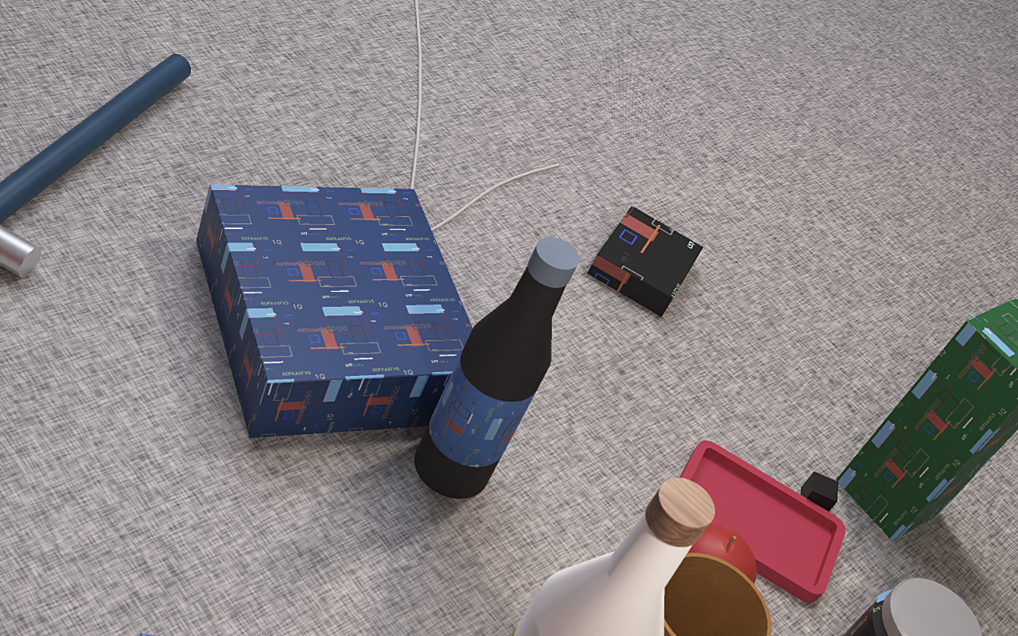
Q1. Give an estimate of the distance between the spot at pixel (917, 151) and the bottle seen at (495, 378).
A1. About 35.0 inches.

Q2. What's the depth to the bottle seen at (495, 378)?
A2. About 36.0 inches.

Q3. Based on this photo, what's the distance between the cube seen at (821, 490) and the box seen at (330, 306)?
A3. About 17.0 inches.

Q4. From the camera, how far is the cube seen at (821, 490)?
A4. About 43.7 inches.

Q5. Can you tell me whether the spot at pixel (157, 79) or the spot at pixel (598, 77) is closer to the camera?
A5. The spot at pixel (157, 79).

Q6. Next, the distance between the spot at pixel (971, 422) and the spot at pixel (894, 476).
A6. About 3.7 inches.

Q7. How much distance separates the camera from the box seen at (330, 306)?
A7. About 39.7 inches.

